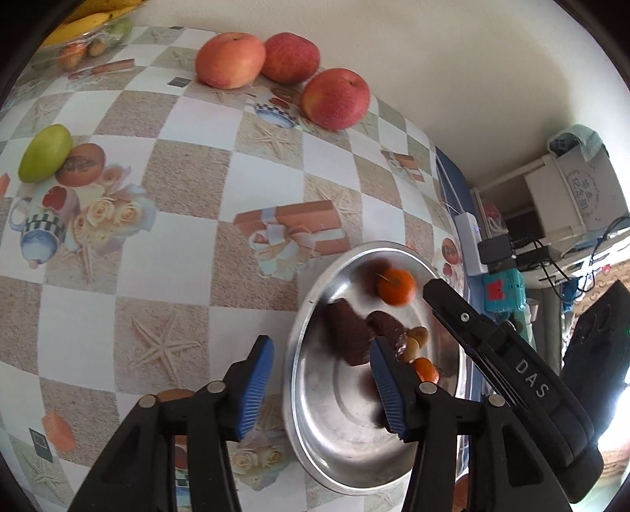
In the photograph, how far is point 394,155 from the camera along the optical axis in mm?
330

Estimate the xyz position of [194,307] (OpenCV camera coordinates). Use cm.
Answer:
(-8.3, 2.0, 14.5)

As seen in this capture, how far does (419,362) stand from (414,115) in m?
0.453

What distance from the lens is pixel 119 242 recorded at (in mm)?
121

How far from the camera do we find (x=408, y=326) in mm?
255

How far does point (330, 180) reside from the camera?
22.4 centimetres

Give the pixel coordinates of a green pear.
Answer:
(45, 151)

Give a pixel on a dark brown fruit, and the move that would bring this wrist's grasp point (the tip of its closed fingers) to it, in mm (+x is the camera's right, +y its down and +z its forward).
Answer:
[349,335], offset (22, 8, 43)

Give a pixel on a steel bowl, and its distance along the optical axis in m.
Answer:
[315,394], 0.177 m

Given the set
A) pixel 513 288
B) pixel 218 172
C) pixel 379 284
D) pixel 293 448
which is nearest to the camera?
pixel 293 448

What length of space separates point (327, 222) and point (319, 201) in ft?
0.066

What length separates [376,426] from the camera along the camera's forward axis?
0.668 feet

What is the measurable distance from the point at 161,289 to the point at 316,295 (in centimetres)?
10.4

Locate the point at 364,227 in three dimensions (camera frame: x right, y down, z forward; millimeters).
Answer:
(45, -50, 236)

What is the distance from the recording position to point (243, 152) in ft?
0.590

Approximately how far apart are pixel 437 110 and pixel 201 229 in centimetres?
48.7

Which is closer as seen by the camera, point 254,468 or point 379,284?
point 254,468

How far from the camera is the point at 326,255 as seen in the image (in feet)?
0.685

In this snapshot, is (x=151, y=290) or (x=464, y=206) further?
(x=464, y=206)

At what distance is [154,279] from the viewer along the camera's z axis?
0.133 m
